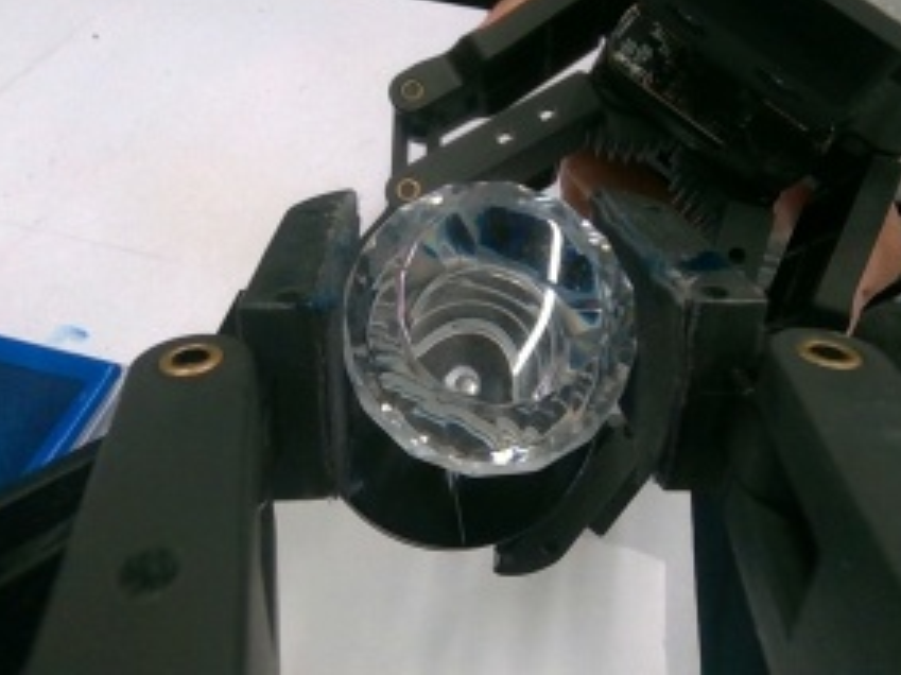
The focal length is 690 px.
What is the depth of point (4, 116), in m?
0.33
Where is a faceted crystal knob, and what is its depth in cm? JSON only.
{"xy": [488, 288], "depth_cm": 9.6}
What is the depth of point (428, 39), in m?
0.43
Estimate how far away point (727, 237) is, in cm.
13.7
